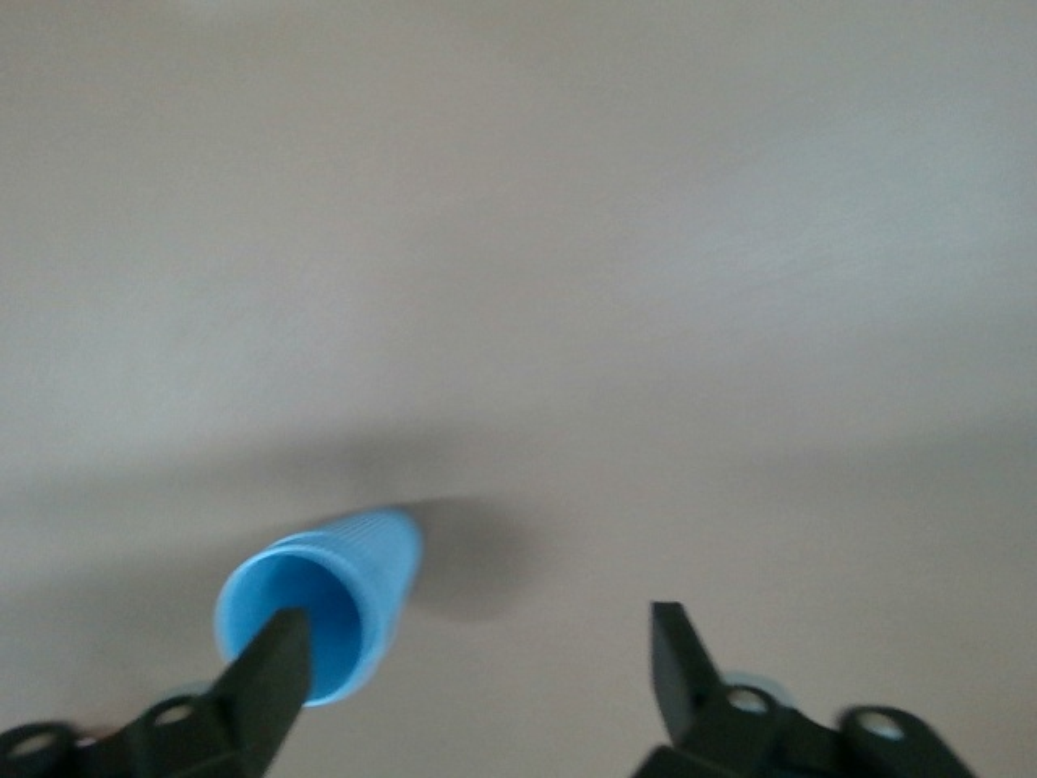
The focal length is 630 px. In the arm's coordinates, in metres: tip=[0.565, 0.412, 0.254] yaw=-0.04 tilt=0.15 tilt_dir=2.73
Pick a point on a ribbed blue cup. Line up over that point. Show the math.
Ribbed blue cup: pixel (347, 571)
Where the gripper would land: (555, 456)
Error right in the picture ≈ -0.087 m
Error up in the picture ≈ -0.031 m
Picture right, in the arm's axes = (cos(yaw), sin(yaw)) = (cos(-0.04), sin(-0.04)) = (0.999, -0.040)
Picture up, in the arm's axes = (-sin(yaw), cos(yaw)) = (0.040, 0.999)
Move = error right × picture right + error up × picture up = -0.087 × (0.999, -0.040) + (-0.031) × (0.040, 0.999) = (-0.088, -0.027) m
New position = tip + move = (0.565, 0.412) + (-0.088, -0.027) = (0.477, 0.385) m
Length of the move = √((-0.088)² + (-0.027)²) = 0.092 m
Lined up already (within 0.02 m)? 0.092 ≥ 0.02, so no
